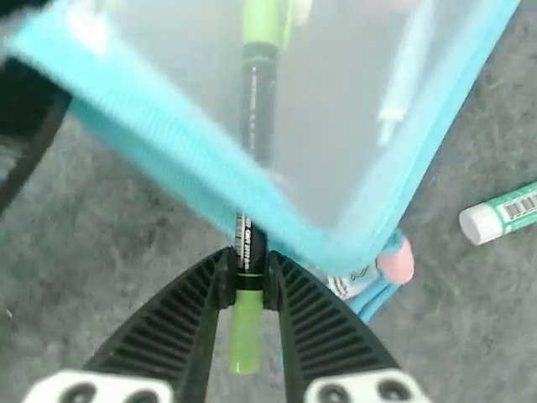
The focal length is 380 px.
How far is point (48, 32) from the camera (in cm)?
11.3
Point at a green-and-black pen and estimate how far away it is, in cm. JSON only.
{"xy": [244, 337], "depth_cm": 12.9}
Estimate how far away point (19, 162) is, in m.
0.11
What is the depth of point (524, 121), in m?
0.21
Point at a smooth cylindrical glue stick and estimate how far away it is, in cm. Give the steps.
Location: (498, 214)
Opposite edges: (496, 197), (509, 232)
Apparent size = √((509 - 496)² + (232 - 197)²) = 37 px
True size ≈ 2.0 cm
Distance from the camera = focal length · true size / apparent size = 380 · 2.0 / 37 = 20.5 cm
